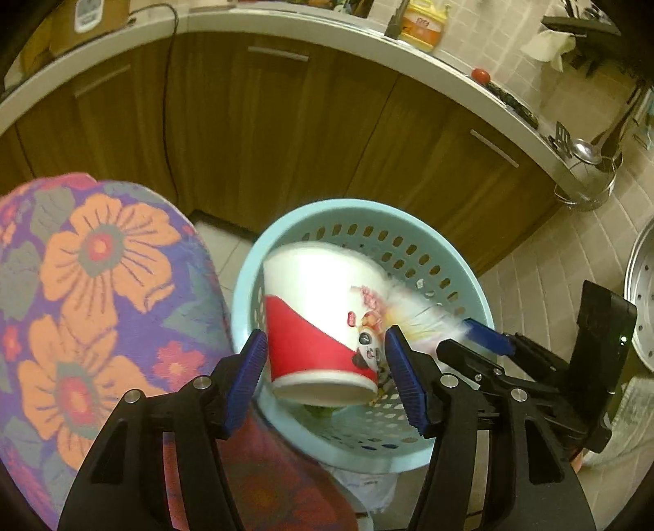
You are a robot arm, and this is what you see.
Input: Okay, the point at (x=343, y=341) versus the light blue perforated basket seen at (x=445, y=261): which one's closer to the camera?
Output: point at (x=343, y=341)
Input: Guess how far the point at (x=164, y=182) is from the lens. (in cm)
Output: 61.5
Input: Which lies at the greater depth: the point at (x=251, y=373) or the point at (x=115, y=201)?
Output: point at (x=115, y=201)
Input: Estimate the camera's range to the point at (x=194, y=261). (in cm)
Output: 14.3
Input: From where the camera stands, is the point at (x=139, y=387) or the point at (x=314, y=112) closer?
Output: point at (x=139, y=387)
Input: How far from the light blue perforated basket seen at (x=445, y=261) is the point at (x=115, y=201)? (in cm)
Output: 34.2
